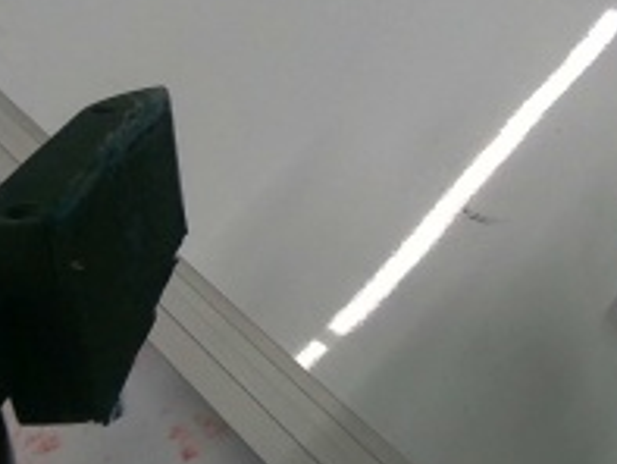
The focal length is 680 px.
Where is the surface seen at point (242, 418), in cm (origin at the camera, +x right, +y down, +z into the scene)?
(-1.2, 3.6, 13.6)

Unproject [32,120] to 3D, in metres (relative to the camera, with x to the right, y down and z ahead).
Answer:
(-0.077, -0.032, 0.198)

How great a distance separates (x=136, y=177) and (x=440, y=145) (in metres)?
0.078

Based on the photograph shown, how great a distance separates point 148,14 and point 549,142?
12.7 centimetres

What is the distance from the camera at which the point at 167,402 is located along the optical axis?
153mm

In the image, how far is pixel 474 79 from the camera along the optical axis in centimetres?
15.7

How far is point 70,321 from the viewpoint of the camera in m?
0.082

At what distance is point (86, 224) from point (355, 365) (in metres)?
0.068

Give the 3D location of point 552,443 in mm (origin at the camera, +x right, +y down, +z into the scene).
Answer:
(42, 36, 116)

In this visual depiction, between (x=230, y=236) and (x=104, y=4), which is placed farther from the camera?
(x=104, y=4)

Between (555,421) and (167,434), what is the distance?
0.079m

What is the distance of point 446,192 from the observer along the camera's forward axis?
0.479ft

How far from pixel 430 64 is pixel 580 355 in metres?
0.079

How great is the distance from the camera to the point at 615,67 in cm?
14.6

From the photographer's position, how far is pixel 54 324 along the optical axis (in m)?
0.082

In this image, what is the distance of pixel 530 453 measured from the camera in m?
0.117

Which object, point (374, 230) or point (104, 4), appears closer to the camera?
point (374, 230)

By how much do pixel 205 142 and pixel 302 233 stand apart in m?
0.040

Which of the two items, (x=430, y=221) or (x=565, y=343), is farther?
(x=430, y=221)

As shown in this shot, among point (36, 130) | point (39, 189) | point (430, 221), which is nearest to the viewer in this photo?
point (39, 189)

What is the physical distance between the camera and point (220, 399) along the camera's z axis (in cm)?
13.9

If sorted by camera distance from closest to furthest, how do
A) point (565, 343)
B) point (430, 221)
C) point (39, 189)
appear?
point (39, 189) < point (565, 343) < point (430, 221)

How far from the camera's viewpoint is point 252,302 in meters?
0.149
